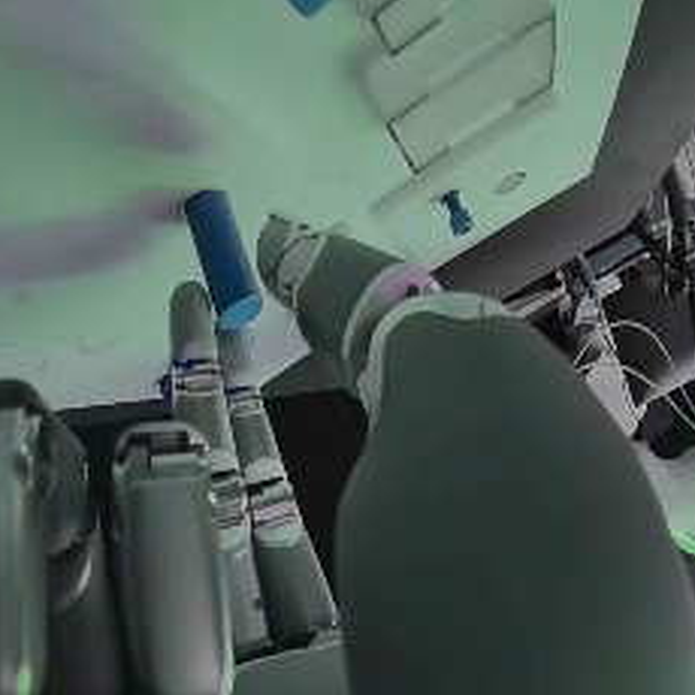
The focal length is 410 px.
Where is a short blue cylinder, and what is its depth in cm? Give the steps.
Pixel: (234, 288)
Edges: (202, 195), (245, 324)
Size in pixels = √((245 - 202)² + (324 - 195)²) = 136 px
True size ≈ 4.1 cm
Depth = focal length × true size / size in pixels = 410 × 4.1 / 136 = 12.4 cm
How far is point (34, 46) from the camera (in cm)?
6.4
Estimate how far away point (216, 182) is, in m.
0.14
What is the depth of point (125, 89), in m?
0.09
